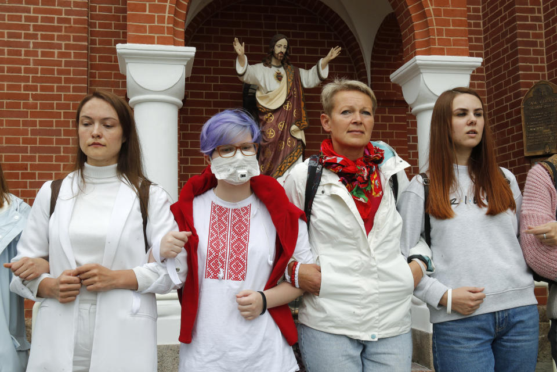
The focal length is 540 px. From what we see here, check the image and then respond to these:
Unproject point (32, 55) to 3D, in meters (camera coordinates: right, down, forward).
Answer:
(-2.43, -1.29, 5.31)

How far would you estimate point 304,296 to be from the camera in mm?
2340

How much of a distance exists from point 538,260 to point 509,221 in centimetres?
21

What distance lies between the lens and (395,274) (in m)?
2.28

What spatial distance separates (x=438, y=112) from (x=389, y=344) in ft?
3.69

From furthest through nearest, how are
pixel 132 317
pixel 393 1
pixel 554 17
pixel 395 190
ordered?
pixel 554 17
pixel 393 1
pixel 395 190
pixel 132 317

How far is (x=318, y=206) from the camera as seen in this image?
235 centimetres

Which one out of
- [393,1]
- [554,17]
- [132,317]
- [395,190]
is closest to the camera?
[132,317]

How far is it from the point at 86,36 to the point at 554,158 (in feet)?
15.0

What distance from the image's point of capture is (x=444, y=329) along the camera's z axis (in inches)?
94.3

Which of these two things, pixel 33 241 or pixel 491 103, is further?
pixel 491 103

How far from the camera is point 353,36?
7.05 meters

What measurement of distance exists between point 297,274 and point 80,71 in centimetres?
407

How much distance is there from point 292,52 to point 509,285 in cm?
514

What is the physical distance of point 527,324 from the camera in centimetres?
234

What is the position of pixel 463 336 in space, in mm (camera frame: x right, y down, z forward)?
(808, 658, 2346)

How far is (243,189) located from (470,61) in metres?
3.19

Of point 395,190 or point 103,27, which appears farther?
point 103,27

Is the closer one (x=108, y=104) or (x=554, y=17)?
(x=108, y=104)

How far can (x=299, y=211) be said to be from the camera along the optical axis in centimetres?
221

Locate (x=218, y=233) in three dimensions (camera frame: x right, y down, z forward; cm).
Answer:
(-24, 19, 218)

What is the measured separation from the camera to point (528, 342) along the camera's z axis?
2324mm

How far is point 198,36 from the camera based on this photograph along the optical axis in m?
6.83
